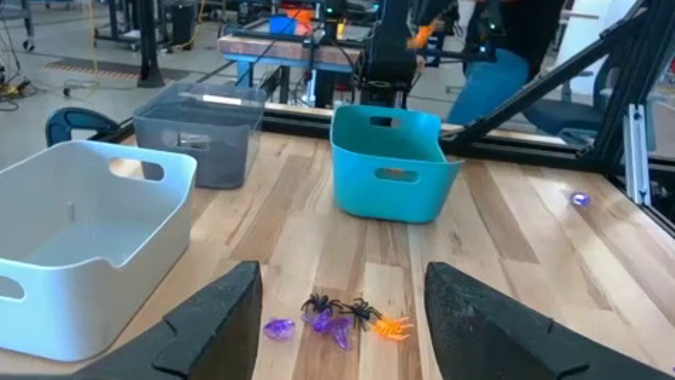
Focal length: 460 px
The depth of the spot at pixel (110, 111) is 354.9 cm.
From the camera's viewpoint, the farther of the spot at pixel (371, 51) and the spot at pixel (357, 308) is the spot at pixel (371, 51).
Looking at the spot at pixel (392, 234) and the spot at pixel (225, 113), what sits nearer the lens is the spot at pixel (392, 234).
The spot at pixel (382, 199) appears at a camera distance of 50.2 cm.
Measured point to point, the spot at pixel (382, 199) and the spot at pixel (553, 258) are 18.6 cm apart.
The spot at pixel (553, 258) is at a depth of 49.0 cm.
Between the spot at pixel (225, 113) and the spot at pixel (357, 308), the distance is 38.5 cm.
